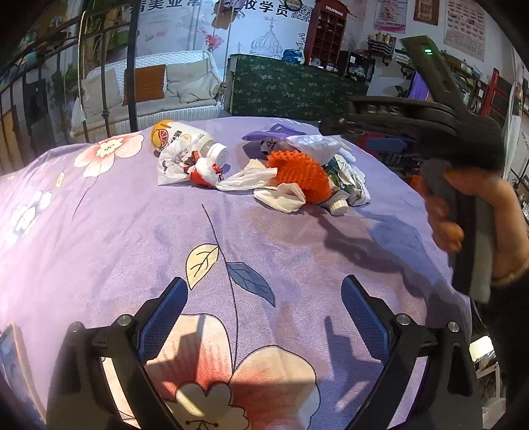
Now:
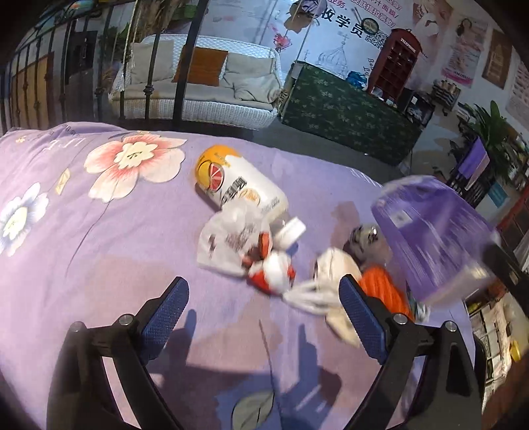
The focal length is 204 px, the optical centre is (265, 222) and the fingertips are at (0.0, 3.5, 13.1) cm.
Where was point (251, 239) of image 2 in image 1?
[187, 155]
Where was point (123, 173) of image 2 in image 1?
[104, 158]
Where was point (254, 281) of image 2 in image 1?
[192, 177]
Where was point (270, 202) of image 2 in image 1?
[197, 137]
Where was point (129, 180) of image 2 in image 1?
[109, 160]
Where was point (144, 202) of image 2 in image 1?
[121, 168]
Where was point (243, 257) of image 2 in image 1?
[183, 166]
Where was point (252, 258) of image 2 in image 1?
[189, 165]
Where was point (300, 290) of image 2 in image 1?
[228, 179]
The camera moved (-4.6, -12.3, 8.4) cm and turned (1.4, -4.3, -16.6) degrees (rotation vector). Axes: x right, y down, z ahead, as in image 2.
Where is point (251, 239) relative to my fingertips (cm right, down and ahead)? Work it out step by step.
Same point in image 1: (187, 155)
Lens distortion: too large to triangulate
Depth by eye ~ 17.6 cm
Right of the camera = (x - centre x) * depth / focal length = (251 - 265) * 17.6 / 204 = -1.2 cm
Down from the camera = (y - centre y) * depth / focal length = (239 - 222) * 17.6 / 204 = 1.5 cm
From the fingertips = (right, down, depth) - fingertips = (-1.2, 1.5, 17.6) - (0.0, 3.5, 13.1) = (-1.2, -2.0, 4.5) cm
Between the fingers? no
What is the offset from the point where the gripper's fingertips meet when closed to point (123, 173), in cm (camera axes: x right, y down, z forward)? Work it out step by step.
Same point in image 1: (104, 158)
Lens distortion: too large to triangulate
Depth by eye ~ 21.2 cm
Right of the camera ~ -18.6 cm
Down from the camera ~ -6.4 cm
From the fingertips = (right, down, depth) - fingertips = (-18.6, -6.4, 21.2) - (0.0, 3.5, 13.1) = (-18.6, -9.9, 8.1) cm
Between the fingers? no
